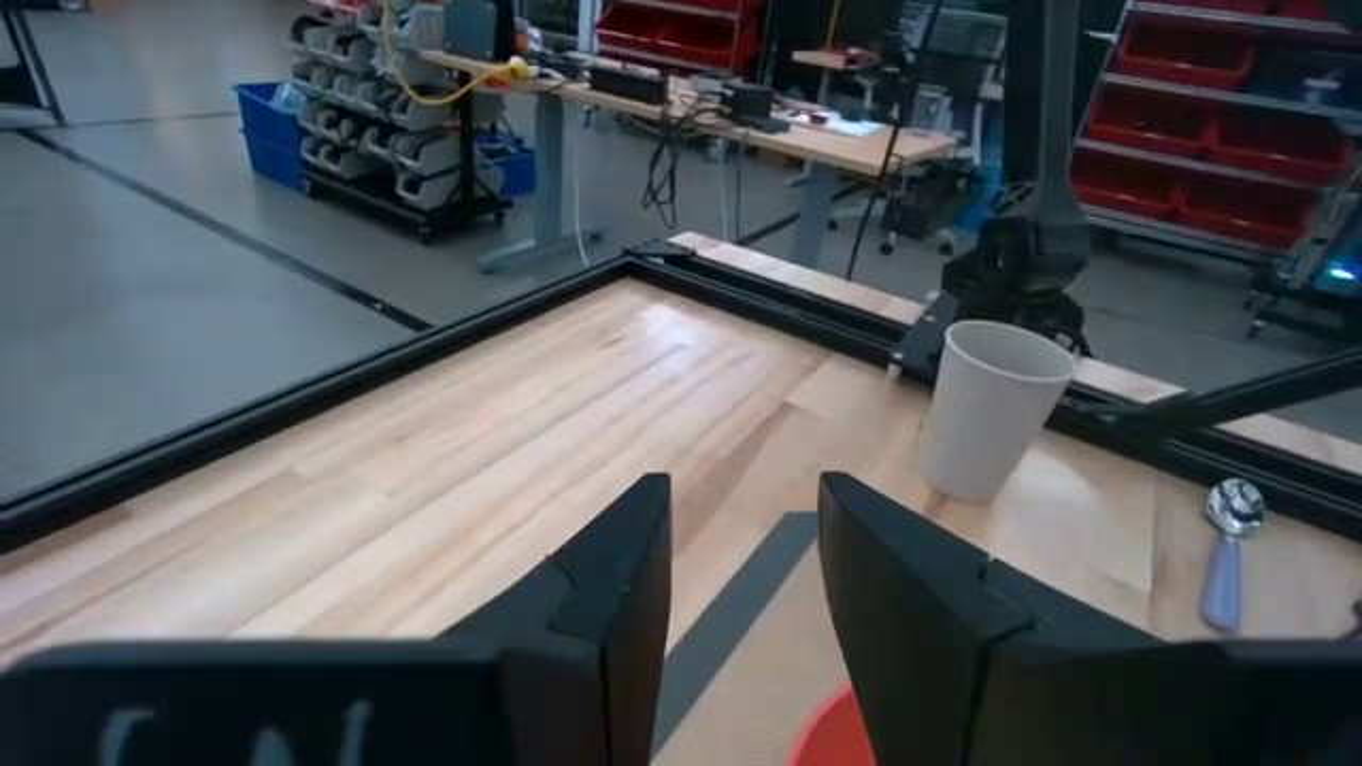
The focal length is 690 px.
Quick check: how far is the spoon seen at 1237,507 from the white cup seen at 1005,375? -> 24.0 centimetres
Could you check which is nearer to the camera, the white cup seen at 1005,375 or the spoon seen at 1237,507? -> The white cup
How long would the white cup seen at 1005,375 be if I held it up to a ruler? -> 12.5 centimetres
